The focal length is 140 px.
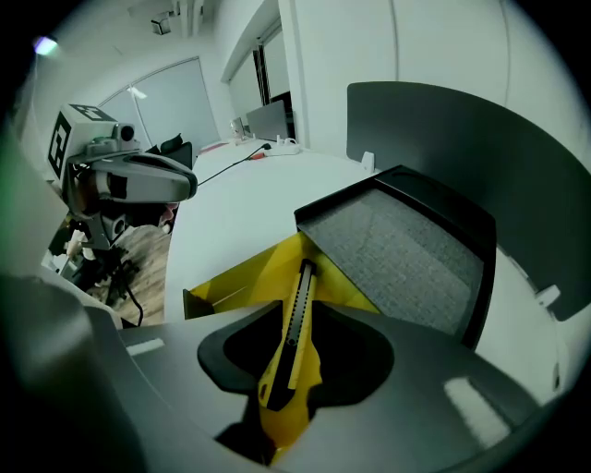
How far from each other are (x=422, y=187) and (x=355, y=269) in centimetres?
18.8

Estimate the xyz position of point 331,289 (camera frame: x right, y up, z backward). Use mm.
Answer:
(42, -68, -162)

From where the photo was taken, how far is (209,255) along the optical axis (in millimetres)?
226

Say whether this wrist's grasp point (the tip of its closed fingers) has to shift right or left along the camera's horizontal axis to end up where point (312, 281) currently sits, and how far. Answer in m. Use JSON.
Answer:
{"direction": "right", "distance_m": 0.026}

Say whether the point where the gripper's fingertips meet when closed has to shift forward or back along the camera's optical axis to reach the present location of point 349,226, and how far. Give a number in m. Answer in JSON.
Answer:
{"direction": "forward", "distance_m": 0.047}

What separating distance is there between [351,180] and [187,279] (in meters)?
0.427

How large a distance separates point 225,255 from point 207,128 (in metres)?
2.873

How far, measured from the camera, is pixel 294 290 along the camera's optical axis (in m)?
0.156

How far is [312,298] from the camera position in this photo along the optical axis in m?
0.150

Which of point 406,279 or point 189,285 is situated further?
point 189,285

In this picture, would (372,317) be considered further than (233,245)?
No

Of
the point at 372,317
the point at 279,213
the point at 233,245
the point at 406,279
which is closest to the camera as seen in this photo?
the point at 372,317

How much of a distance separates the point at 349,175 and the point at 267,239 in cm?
29.9

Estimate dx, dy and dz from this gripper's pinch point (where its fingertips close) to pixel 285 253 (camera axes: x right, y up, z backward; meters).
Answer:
(-0.007, 0.028, -0.073)

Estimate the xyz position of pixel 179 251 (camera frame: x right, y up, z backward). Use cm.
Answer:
(-24.7, -3.7, -24.2)

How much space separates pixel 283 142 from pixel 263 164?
0.218 m

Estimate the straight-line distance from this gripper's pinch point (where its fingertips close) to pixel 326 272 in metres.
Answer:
0.084

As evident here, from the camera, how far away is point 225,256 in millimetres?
221

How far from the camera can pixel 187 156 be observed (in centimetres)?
127.8

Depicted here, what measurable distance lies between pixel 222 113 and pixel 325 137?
249.1 cm

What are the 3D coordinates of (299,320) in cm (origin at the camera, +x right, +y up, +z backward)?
(0.3, -9.3, -13.8)

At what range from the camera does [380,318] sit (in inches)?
2.98

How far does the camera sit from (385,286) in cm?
10.1

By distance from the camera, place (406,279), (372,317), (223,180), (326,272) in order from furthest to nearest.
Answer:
(223,180) → (326,272) → (406,279) → (372,317)

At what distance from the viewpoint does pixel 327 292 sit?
16.1 centimetres

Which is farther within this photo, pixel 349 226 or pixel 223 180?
pixel 223 180

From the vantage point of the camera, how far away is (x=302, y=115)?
0.601 meters
